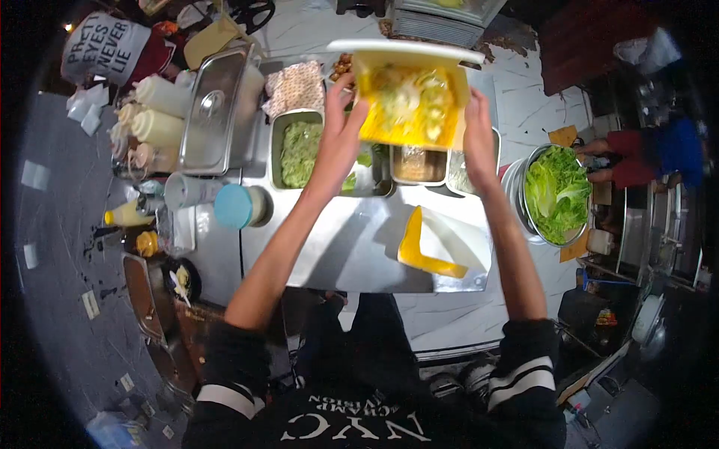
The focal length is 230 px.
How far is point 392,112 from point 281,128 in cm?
30.5

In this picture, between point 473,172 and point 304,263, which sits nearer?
point 473,172

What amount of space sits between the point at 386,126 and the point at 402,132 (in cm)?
2.6

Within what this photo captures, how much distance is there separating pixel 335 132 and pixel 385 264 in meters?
0.40

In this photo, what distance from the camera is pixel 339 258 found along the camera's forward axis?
571mm

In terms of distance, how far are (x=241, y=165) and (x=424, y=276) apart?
582 mm

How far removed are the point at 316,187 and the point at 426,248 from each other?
0.776 ft

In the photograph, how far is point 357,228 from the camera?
0.56m

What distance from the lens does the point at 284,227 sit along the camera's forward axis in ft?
0.87

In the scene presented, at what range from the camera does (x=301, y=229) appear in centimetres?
26.9

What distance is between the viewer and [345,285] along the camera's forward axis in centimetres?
57.2

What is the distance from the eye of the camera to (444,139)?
1.103 feet

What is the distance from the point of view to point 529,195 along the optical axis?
484mm

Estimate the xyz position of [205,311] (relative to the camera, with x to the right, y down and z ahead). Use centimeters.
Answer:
(-51.8, 30.2, 56.2)

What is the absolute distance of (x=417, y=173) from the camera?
21.65 inches

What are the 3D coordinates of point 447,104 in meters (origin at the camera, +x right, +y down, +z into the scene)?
(0.127, -0.177, 0.312)

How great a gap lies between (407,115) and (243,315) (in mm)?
359

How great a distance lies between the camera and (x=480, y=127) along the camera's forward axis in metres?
0.27

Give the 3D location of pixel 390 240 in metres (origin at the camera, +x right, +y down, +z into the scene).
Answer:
(0.059, 0.057, 0.570)
